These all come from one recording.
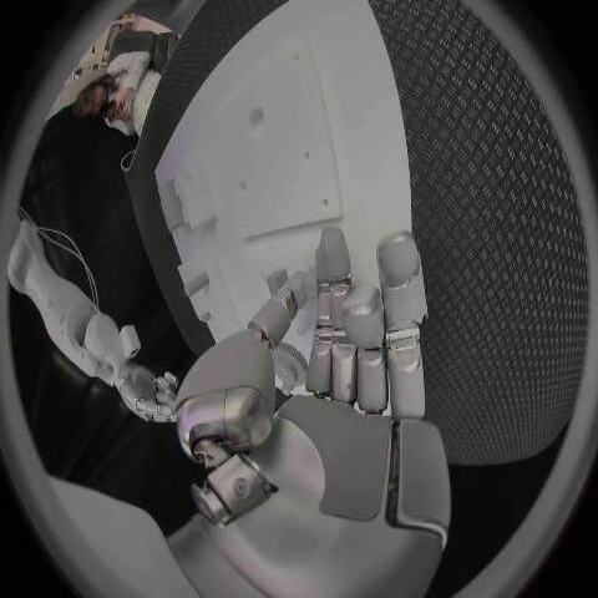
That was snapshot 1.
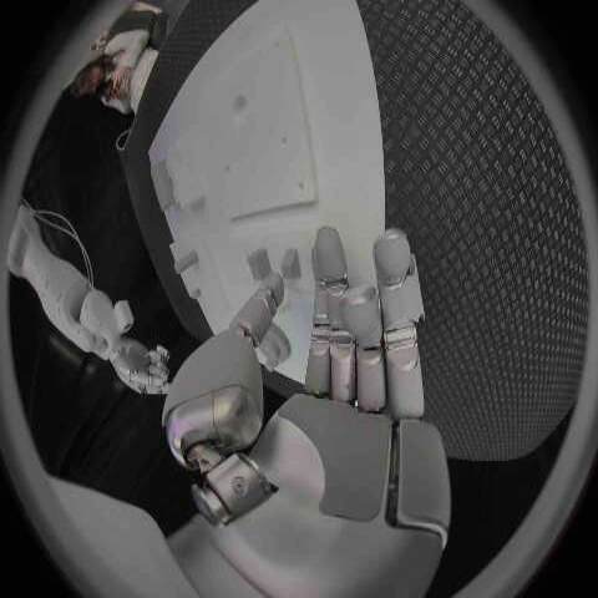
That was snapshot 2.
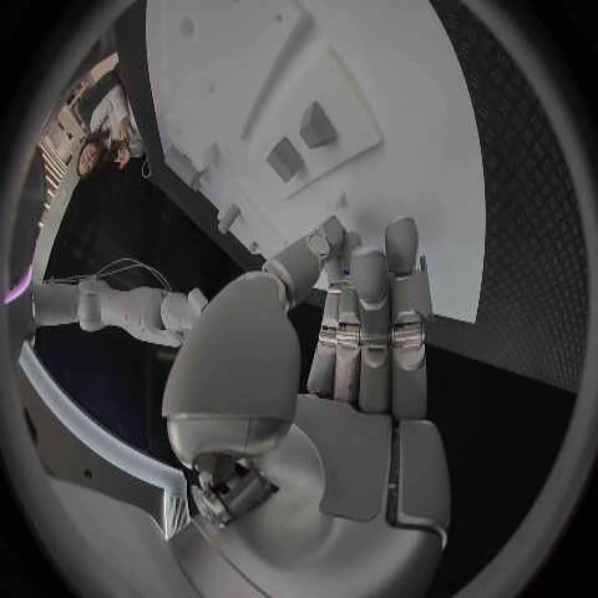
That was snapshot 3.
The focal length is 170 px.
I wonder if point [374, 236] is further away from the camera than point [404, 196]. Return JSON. {"answer": true}
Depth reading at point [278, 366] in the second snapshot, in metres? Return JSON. {"answer_m": 0.287}
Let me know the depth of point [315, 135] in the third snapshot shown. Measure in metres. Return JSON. {"answer_m": 0.073}
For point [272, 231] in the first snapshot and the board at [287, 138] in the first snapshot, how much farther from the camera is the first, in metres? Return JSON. {"answer_m": 0.041}
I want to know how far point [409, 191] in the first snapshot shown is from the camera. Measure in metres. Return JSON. {"answer_m": 0.089}
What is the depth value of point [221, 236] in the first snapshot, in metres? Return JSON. {"answer_m": 0.193}
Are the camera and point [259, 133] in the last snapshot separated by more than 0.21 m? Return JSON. {"answer": false}
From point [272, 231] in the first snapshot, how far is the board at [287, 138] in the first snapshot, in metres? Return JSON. {"answer_m": 0.065}
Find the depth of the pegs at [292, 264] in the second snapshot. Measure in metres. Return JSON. {"answer_m": 0.136}
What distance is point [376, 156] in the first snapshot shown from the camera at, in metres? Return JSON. {"answer_m": 0.089}
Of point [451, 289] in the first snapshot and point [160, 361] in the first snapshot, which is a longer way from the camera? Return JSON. {"answer": "point [160, 361] in the first snapshot"}
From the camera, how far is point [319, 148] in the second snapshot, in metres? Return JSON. {"answer_m": 0.102}
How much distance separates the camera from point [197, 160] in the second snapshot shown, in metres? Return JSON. {"answer_m": 0.154}
